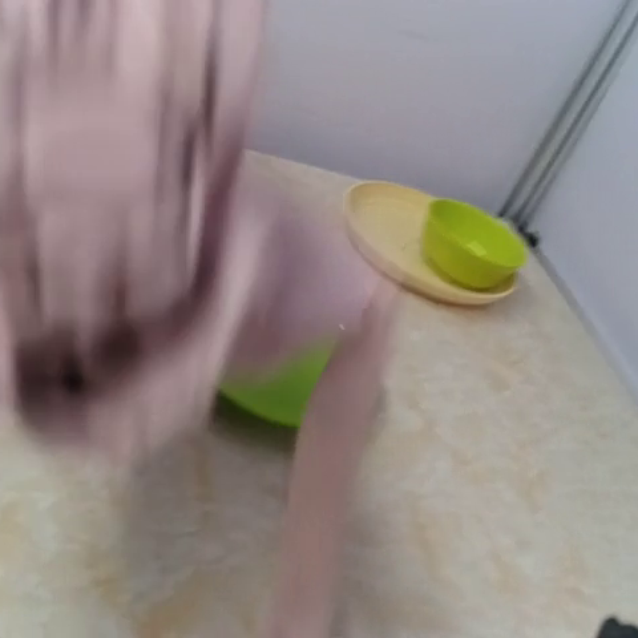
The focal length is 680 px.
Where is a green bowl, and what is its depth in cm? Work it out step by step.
Position in the image: (464, 229)
Endpoints: (426, 223), (515, 271)
Size in the image = √((515 - 426)² + (271 - 223)²) = 101 px
Actual size ≈ 10.0 cm
Depth = focal length × actual size / size in the image = 680 × 10.0 / 101 = 67.3 cm
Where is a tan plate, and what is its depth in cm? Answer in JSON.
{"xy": [384, 212], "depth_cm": 73.2}
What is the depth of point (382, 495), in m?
0.42
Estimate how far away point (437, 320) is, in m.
0.61
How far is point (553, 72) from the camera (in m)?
0.81
